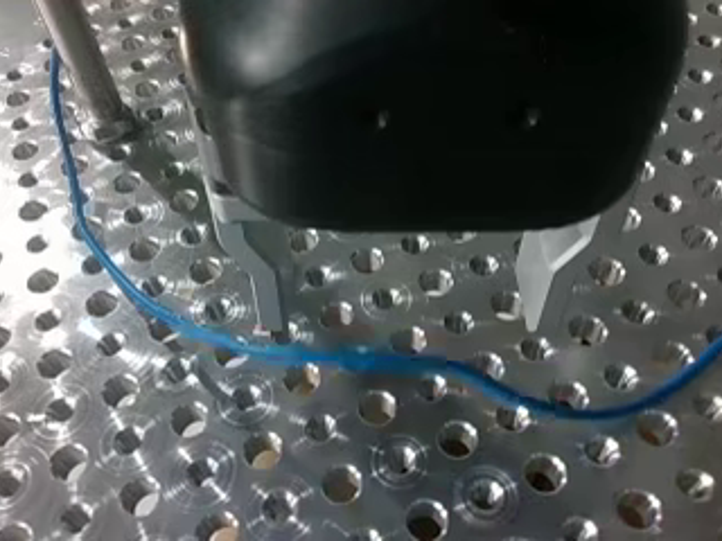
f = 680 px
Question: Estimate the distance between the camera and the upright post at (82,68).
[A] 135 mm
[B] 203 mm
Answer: B

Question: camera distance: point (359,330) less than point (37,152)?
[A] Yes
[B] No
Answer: A

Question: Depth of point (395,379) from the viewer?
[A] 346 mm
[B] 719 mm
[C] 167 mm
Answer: C

